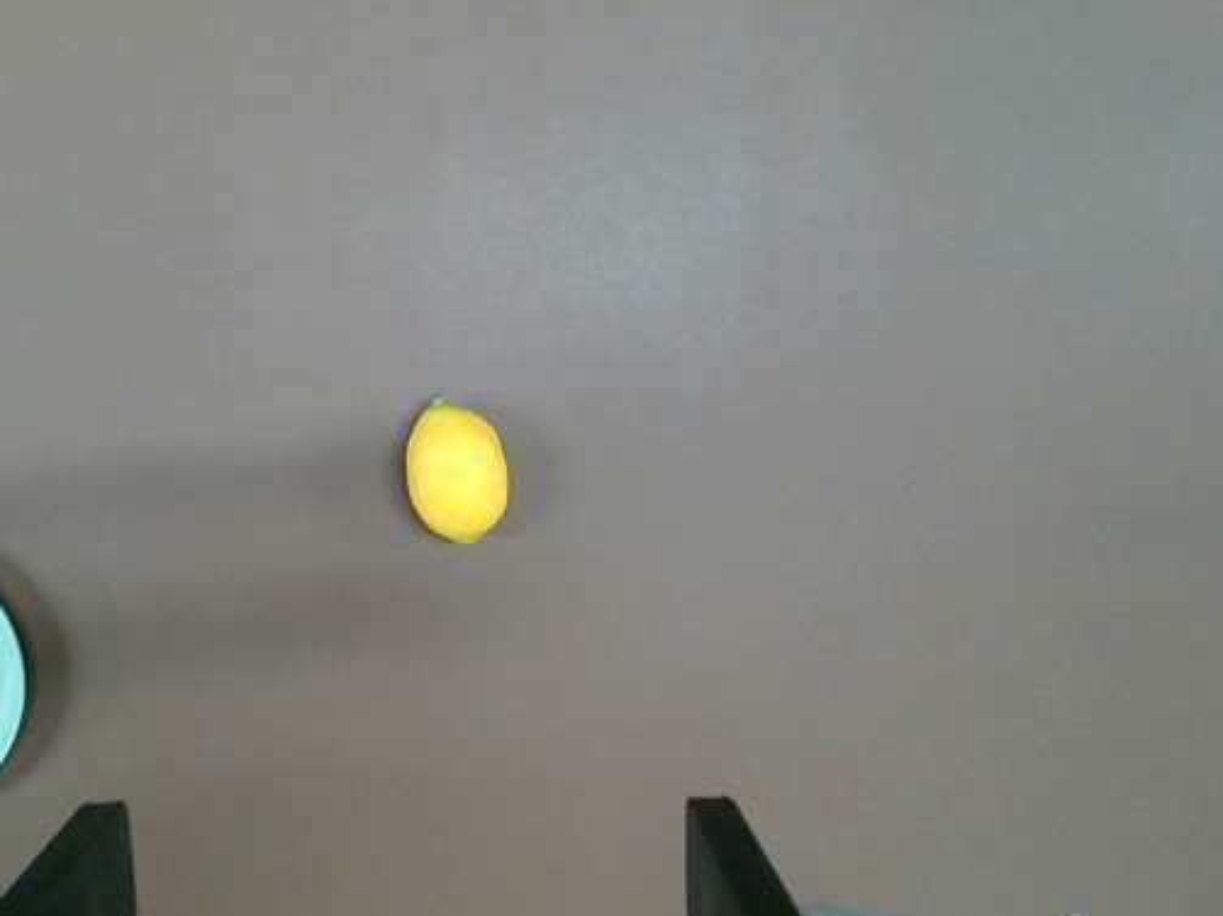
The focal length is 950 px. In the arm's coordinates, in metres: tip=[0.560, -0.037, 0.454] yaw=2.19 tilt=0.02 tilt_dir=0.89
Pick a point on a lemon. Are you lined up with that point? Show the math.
Lemon: at (459, 483)
Going straight down, the gripper lands at: (446, 482)
Gap right in the image ≈ 0.007 m
Gap up in the image ≈ 0.000 m
Image right, in the arm's axes = (cos(yaw), sin(yaw)) = (cos(2.19), sin(2.19)) = (-0.580, 0.814)
Image up, in the arm's axes = (-sin(yaw), cos(yaw)) = (-0.814, -0.580)
Move = gap right × image right + gap up × image up = 0.007 × (-0.580, 0.814) + 0.000 × (-0.814, -0.580) = (-0.004, 0.006) m
Goal = tip + move = (0.560, -0.037) + (-0.004, 0.006) = (0.556, -0.031) m
Distance to move = √((-0.004)² + 0.006²) = 0.007 m
Lined up (within 0.02 m)? 0.007 < 0.02, so yes
